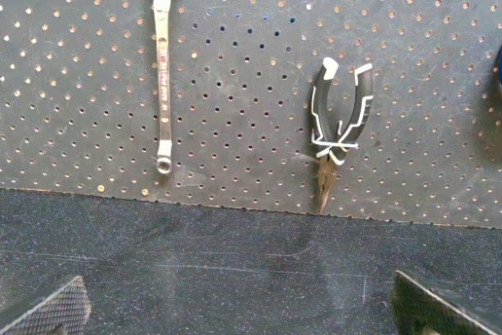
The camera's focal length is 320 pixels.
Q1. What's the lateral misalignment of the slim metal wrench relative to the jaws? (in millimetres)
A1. left 76 mm

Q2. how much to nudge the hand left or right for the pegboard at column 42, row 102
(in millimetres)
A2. left 216 mm

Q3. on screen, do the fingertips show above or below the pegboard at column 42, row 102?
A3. below

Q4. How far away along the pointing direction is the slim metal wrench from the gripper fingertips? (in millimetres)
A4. ~237 mm

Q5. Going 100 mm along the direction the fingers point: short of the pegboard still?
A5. yep

